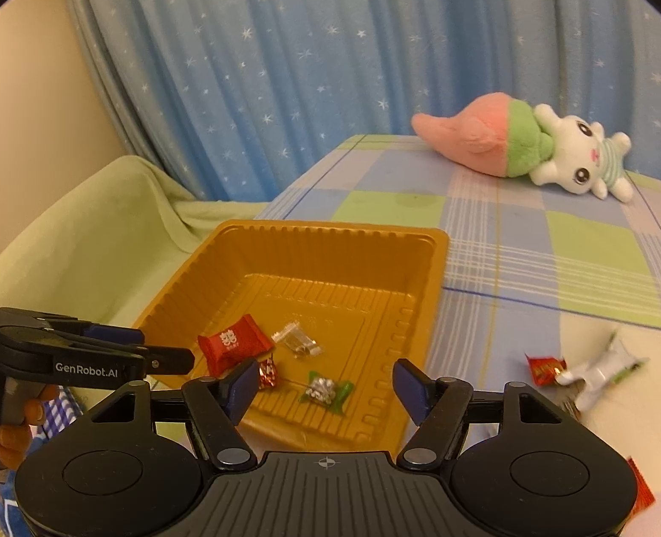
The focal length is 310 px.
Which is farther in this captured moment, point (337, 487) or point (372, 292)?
point (372, 292)

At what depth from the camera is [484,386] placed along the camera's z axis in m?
0.225

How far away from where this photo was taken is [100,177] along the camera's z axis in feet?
3.052

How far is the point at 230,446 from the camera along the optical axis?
0.189 feet

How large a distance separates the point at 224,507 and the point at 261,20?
909 mm

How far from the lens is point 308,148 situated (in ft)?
2.885

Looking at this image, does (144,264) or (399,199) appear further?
(144,264)

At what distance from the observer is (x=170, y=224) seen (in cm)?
112.7

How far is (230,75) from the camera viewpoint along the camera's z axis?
2.633 feet

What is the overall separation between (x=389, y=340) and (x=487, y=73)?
67.5cm

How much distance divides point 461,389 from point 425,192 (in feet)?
1.354

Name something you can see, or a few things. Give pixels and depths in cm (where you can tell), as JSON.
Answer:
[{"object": "orange plastic tray", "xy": [433, 288], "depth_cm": 23.3}, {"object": "big red candy pack", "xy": [231, 342], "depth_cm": 28.5}, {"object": "small red candy", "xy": [268, 373], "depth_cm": 26.5}, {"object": "white wrapper", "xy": [603, 368]}, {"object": "clear-wrapped sweet", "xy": [297, 341]}, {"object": "green-and-silver candy", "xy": [325, 389], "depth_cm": 24.2}]

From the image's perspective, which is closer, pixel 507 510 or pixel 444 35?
pixel 507 510

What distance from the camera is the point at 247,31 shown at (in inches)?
25.03

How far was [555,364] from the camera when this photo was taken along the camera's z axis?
0.201 m

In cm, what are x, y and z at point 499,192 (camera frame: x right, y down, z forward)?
(25.2, -11.6, 41.7)

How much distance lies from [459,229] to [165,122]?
1103 mm

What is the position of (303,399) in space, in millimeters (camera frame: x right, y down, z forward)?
(-23, 111, 254)
